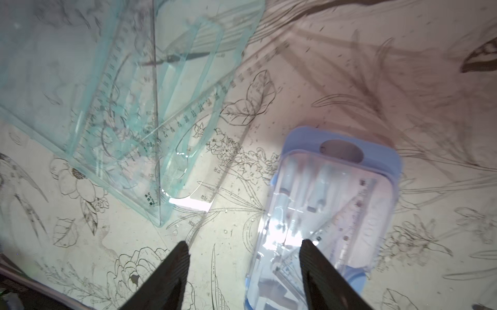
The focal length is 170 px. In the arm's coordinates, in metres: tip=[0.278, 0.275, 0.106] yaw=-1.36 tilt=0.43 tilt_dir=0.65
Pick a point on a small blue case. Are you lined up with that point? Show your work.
Small blue case: pixel (336, 209)
Going straight down, the gripper lands at: (262, 194)
Offset right in the image ≈ 0.072 m
Offset up in the image ≈ -0.005 m
Image right, in the arm's axes = (cos(yaw), sin(yaw)) = (cos(-1.36), sin(-1.36)) = (0.209, -0.978)
Image up, in the arm's axes = (-sin(yaw), cos(yaw)) = (0.978, 0.209)
Move = offset right × image right + offset up × image up = 0.072 × (0.209, -0.978) + (-0.005) × (0.978, 0.209) = (0.010, -0.071) m
Target = tip + move = (0.278, 0.275) + (0.010, -0.071) = (0.288, 0.204) m
Length of the move = √(0.010² + (-0.071)²) = 0.072 m
Lined up (within 0.02 m)? 0.072 ≥ 0.02, so no
